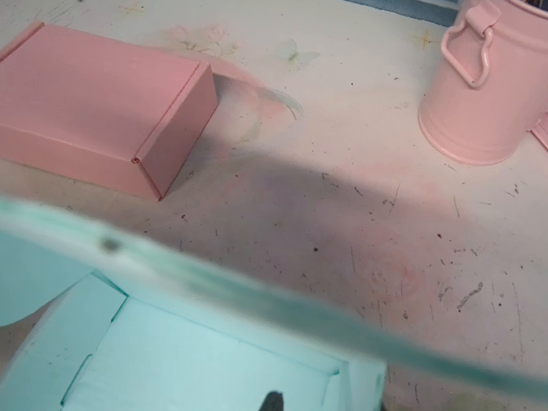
> How far off is the light blue paper box located at 123,401 from the hand's fingertips (mm)?
Approximately 141 millimeters
> How far off is the pink box located at 87,106 from the hand's fingertips (mm)?
Approximately 246 millimeters
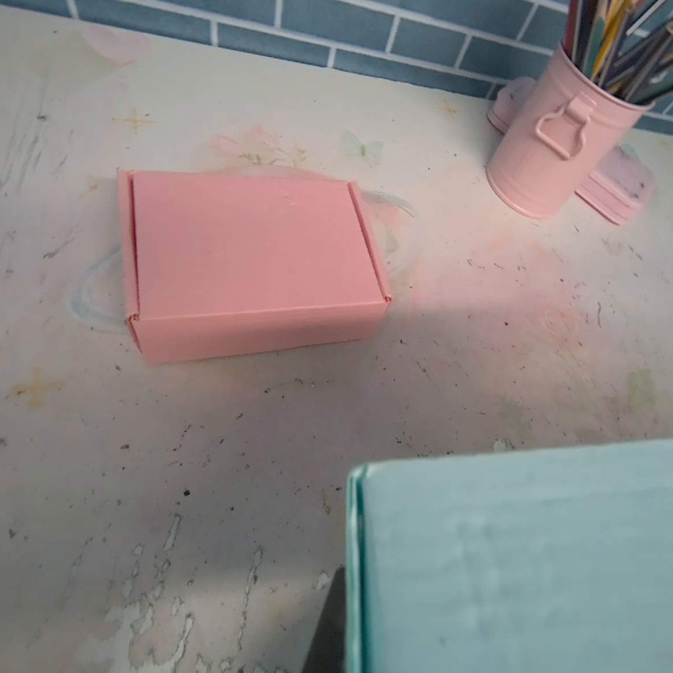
> How far off is the pink pencil cup located at 572,123 from the hand's fingertips (mm)?
Approximately 382 millimeters
> How far off is the pink box located at 254,266 from the hand's fingertips (mm)?
Approximately 187 millimeters
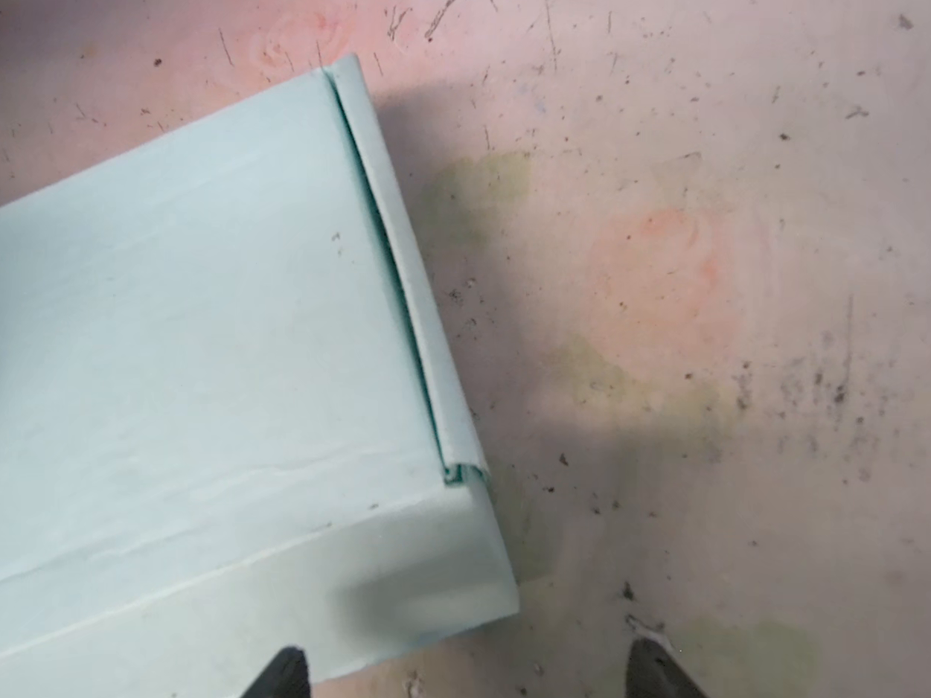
> How far off is the light blue paper box located at 164,348 from the hand's fingertips (mm)?
Approximately 90 millimeters
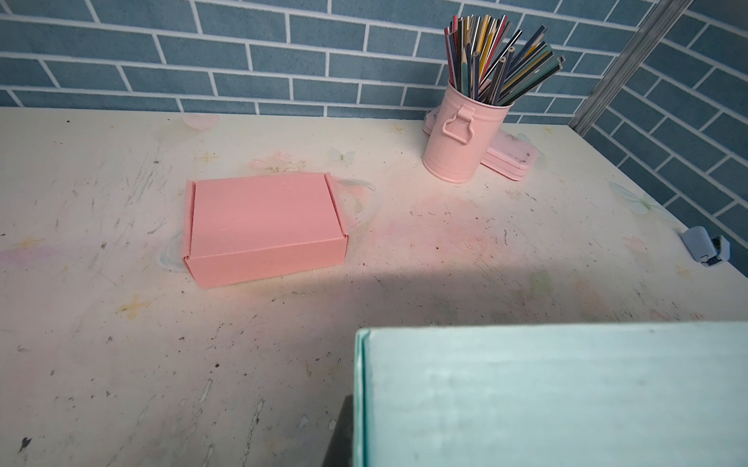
> How far off is the pink pencil cup located at 468,120 from the hand's fingertips (mm)?
Approximately 370 millimeters
